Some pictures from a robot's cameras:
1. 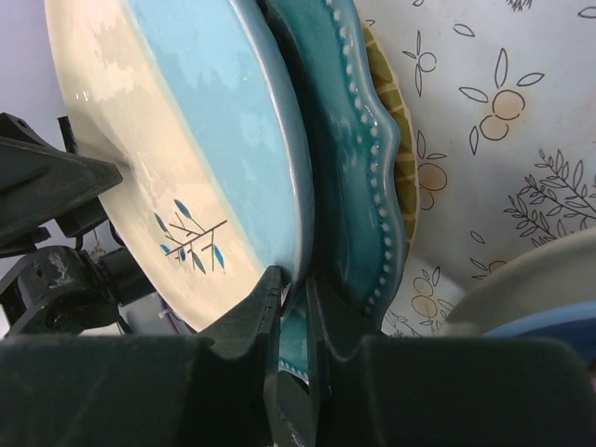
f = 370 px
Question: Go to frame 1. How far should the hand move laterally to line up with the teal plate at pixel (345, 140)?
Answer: right: 0.015 meters

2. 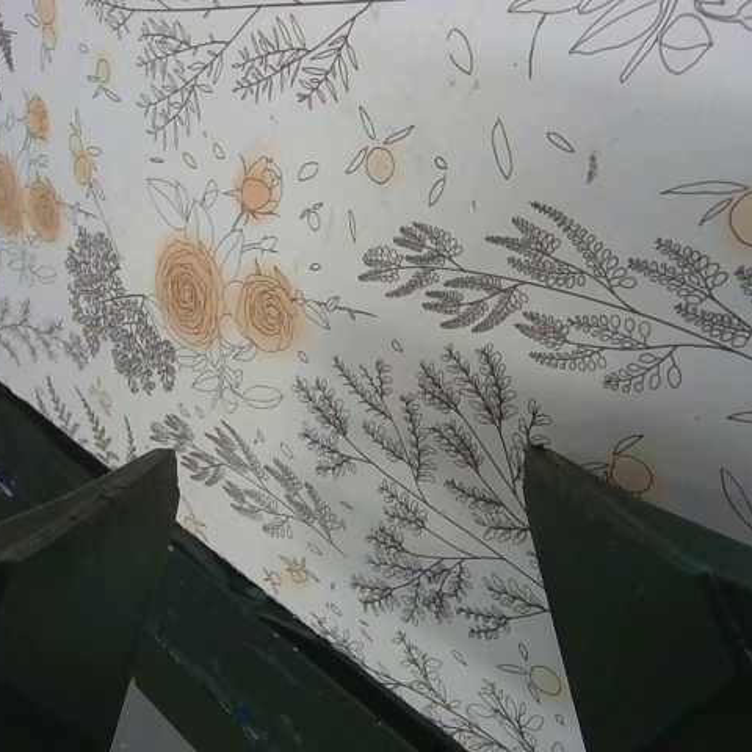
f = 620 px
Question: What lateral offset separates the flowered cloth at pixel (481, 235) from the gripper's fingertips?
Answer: right: 0.032 meters

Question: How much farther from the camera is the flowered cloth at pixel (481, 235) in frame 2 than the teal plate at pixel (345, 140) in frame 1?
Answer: 0.046 meters

